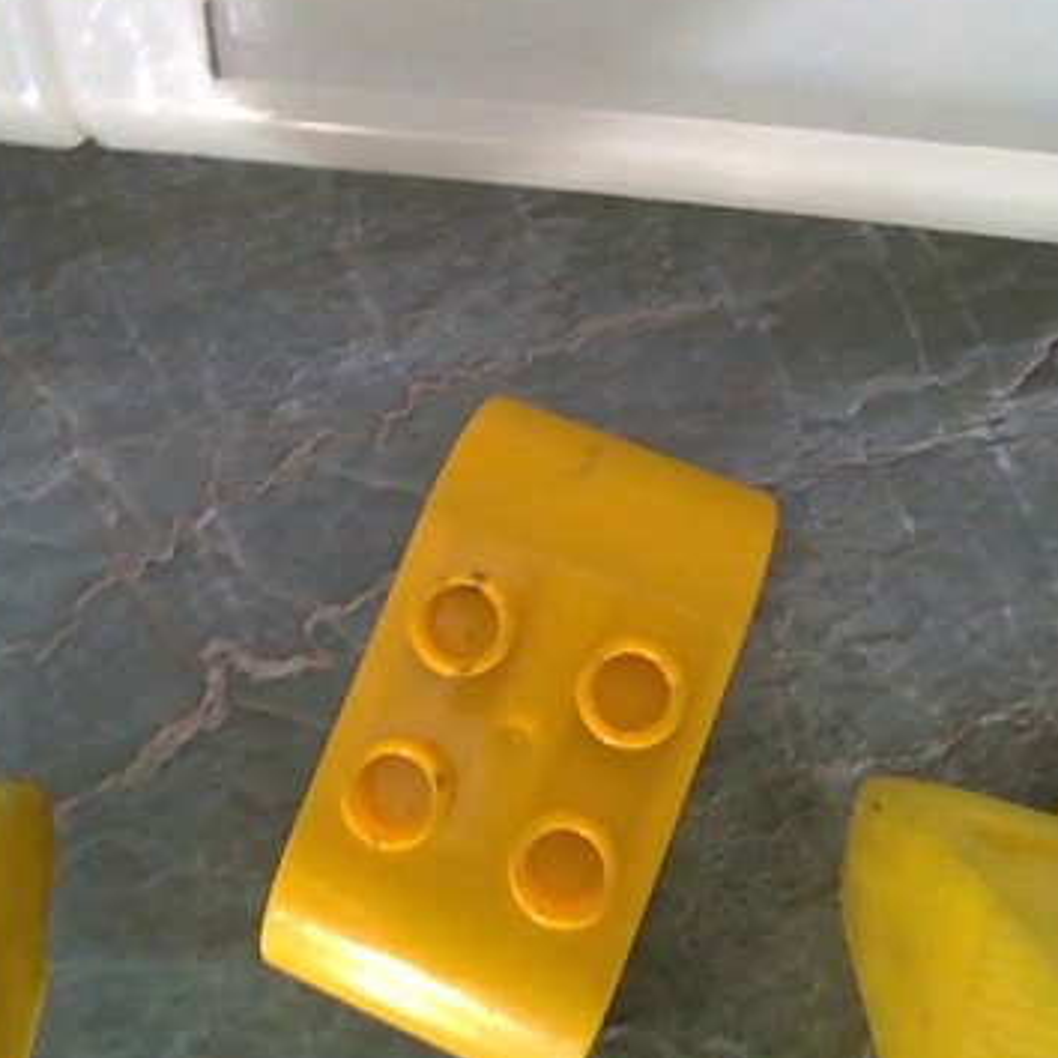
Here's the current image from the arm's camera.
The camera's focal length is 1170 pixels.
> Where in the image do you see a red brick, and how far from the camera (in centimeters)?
No red brick in view, so I can't say.
> 2 centimetres wide hole, the yellow brick located at (515, 754) pass or not
True or false?
false
